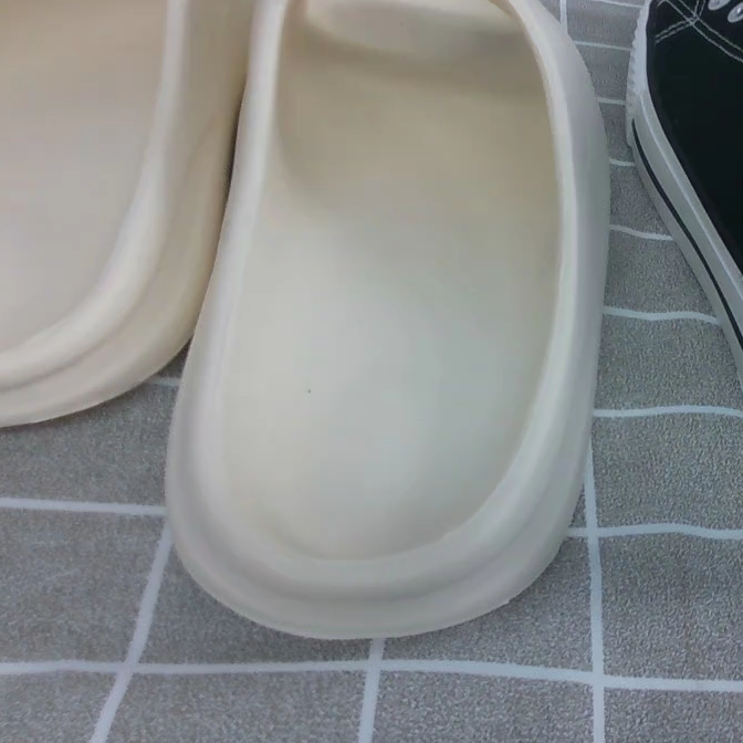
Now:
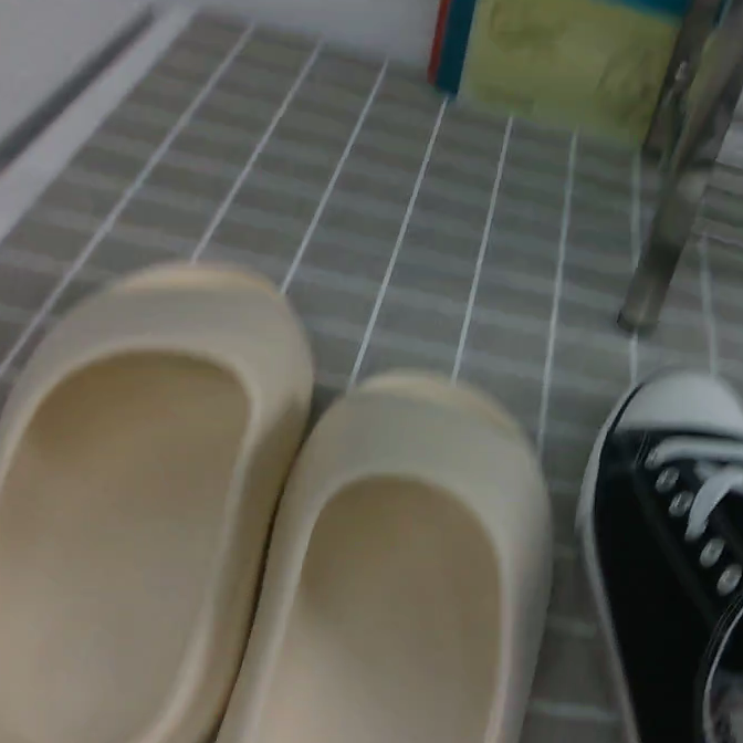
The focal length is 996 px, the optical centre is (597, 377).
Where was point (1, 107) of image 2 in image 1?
out of view
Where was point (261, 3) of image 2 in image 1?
out of view
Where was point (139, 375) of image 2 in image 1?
out of view
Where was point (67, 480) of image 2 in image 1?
out of view
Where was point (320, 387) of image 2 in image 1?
hidden
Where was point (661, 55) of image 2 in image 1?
out of view
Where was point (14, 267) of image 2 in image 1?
out of view
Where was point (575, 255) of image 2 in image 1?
out of view
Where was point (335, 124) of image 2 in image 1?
out of view
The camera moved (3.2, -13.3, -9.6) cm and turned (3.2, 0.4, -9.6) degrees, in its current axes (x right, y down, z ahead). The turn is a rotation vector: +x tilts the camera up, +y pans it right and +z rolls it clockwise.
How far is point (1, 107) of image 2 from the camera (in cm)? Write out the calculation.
Same point in image 1: out of view, so can't triangulate
Estimated depth ≈ 55.3 cm
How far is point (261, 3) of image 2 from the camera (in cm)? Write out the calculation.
Same point in image 1: out of view, so can't triangulate
Estimated depth ≈ 69.7 cm
